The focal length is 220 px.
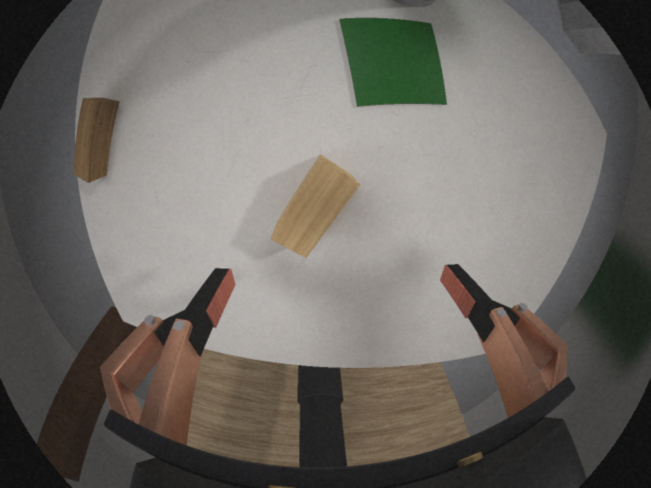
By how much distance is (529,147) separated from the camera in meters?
0.15

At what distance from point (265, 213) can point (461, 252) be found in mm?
212

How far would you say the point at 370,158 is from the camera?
16.5 cm

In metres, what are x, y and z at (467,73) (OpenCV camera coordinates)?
(0.127, -0.153, 0.124)

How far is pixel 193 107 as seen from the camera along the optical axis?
0.436ft

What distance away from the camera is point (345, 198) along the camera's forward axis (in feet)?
0.48

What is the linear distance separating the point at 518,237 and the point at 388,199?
205mm

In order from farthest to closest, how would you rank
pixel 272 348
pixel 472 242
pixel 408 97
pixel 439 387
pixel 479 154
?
pixel 439 387, pixel 272 348, pixel 472 242, pixel 479 154, pixel 408 97

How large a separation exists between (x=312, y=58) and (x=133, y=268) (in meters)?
0.31

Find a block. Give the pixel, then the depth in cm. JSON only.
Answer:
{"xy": [314, 206], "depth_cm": 14.9}

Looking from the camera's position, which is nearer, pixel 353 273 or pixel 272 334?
pixel 353 273

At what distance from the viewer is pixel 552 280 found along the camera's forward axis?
268 millimetres

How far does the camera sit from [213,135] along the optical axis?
147 millimetres

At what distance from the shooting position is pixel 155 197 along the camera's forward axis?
16.7 centimetres

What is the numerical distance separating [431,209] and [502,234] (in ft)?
0.39

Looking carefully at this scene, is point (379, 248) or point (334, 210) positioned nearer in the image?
point (334, 210)

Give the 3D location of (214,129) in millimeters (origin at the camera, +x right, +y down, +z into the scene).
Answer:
(-90, -93, 145)

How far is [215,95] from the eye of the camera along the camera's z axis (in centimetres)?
13.1

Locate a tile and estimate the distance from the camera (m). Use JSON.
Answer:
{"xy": [393, 61], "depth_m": 0.123}
